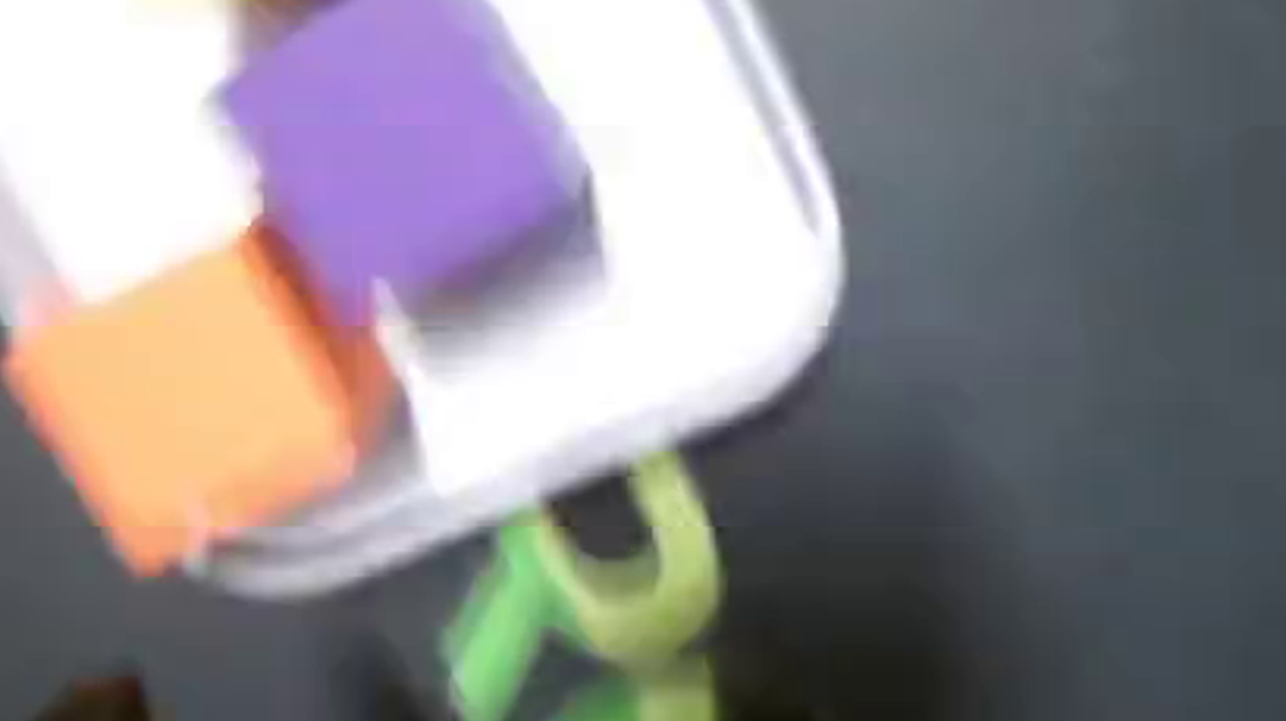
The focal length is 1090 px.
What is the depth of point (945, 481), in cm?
15.7
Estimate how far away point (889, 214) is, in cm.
15.0
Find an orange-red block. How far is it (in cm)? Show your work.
Location: (196, 399)
Edge pixels: (152, 279), (263, 517)
Apparent size = √((263 − 152)² + (517 − 279)²) = 263 px
Physical size ≈ 3.2 cm
Depth = focal length × physical size ÷ apparent size = 1090 × 3.2 ÷ 263 = 13.3 cm
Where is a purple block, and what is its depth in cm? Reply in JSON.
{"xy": [399, 130], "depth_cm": 12.5}
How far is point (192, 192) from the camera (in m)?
0.161
